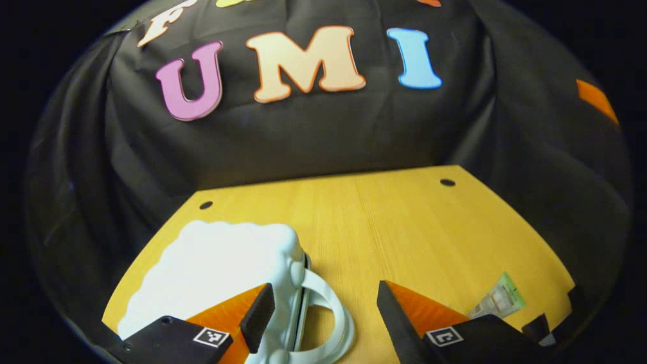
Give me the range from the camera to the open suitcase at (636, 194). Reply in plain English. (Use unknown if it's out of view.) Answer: unknown
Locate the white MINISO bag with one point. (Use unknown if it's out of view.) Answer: unknown
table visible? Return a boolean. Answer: true
